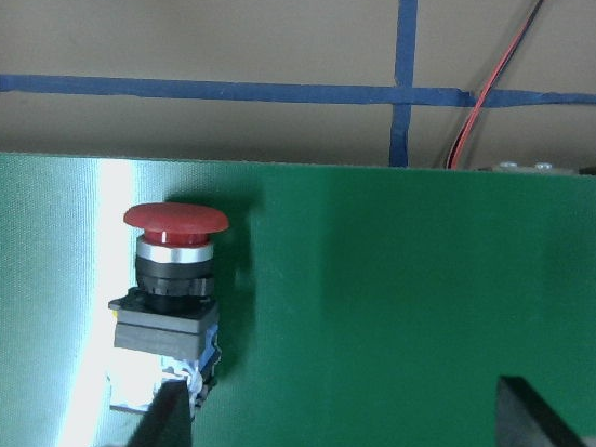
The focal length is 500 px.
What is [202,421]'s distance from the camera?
219 mm

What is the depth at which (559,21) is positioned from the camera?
26.6cm

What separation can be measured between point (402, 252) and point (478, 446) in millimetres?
86

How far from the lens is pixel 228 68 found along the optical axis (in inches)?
11.12

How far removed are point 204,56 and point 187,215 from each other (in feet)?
0.413

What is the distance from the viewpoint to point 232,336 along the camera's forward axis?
0.217 m

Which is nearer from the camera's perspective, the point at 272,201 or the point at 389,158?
the point at 272,201

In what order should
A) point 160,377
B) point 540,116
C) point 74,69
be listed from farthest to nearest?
point 74,69 → point 540,116 → point 160,377

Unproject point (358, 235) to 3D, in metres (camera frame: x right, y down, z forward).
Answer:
(0.025, 0.005, 0.210)

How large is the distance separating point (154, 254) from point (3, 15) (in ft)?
0.667

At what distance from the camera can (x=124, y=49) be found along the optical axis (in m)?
0.287

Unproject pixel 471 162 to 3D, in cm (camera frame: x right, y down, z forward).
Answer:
(9.5, -3.3, 27.3)

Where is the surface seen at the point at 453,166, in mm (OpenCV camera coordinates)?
(84, -31, 269)

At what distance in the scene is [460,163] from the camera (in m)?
0.274

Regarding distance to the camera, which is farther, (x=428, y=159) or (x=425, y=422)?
(x=428, y=159)

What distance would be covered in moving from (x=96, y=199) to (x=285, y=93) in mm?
118

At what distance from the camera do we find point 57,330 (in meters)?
0.224

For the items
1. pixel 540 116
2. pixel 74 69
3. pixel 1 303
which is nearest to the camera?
pixel 1 303

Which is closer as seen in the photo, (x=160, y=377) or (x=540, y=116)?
(x=160, y=377)

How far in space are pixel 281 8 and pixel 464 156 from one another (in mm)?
131

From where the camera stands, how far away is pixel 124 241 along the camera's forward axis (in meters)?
0.219

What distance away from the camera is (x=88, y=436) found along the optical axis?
22.5cm

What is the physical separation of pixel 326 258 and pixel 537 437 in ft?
0.357
